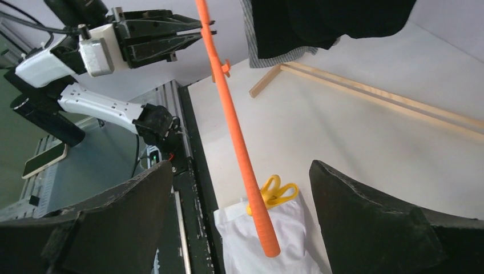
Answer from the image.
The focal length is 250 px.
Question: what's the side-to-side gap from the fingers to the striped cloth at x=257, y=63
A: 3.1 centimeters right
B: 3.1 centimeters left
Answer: A

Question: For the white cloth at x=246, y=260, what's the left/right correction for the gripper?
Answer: 0.6 centimeters right

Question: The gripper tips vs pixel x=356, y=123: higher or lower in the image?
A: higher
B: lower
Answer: B

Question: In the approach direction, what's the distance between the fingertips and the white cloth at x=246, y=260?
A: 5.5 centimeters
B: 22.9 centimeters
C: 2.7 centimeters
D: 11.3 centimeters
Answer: C

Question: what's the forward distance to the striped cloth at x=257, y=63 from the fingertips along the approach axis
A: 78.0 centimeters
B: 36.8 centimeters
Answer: B

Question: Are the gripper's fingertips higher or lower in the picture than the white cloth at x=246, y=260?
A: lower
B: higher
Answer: B

